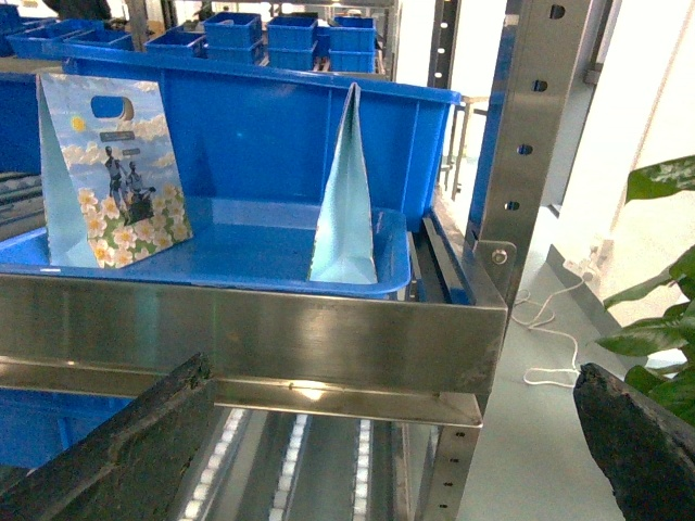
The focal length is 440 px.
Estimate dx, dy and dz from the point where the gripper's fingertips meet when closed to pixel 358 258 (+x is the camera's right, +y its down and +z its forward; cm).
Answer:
(-0.8, -3.3, 25.1)

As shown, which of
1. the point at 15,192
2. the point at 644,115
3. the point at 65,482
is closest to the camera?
the point at 65,482

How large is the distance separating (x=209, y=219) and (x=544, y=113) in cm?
37.7

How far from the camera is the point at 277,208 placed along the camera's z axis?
0.52 m

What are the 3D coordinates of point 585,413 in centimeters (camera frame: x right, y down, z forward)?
(4.9, 3.1, 9.4)

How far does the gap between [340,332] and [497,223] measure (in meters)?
0.19

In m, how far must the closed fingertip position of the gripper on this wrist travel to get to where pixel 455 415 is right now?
0.26

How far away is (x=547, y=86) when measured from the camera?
332 millimetres

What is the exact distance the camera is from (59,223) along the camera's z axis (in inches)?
13.78

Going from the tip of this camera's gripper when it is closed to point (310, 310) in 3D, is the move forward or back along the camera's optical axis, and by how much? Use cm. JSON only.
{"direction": "forward", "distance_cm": 19.1}

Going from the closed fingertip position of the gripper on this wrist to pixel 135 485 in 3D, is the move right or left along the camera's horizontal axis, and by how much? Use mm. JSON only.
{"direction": "left", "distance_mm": 45}

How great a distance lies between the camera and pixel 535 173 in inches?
14.38

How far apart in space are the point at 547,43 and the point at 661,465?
0.33 meters

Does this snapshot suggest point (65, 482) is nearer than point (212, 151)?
Yes

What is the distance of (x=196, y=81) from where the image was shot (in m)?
0.48

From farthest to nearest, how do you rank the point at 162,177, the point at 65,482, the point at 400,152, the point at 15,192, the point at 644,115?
the point at 644,115 → the point at 15,192 → the point at 400,152 → the point at 162,177 → the point at 65,482

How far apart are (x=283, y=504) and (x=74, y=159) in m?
0.68

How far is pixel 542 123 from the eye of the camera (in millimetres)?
346

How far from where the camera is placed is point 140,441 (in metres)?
0.07

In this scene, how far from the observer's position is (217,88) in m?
0.48

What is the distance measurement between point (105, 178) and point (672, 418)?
404 mm

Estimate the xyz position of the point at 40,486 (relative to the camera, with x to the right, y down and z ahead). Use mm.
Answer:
(-45, 31, 62)

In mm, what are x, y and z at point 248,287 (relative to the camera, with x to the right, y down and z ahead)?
(-73, 10, 291)

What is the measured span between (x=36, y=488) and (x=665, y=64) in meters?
1.64

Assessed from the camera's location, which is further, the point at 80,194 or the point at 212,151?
the point at 212,151

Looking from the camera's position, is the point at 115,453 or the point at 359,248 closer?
the point at 115,453

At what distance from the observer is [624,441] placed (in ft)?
0.27
